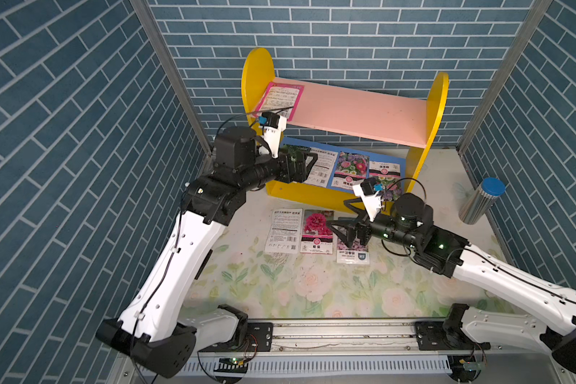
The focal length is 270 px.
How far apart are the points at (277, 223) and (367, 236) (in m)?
0.477
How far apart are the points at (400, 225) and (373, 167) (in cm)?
45.1
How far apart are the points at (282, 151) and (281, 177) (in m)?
0.111
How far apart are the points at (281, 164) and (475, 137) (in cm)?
99.4
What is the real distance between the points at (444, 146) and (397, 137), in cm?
68.5
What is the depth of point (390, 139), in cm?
69.9
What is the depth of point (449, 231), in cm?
55.7
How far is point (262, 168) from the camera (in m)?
0.530
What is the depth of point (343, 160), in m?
0.995
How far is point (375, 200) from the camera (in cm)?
58.9
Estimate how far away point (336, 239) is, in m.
0.945
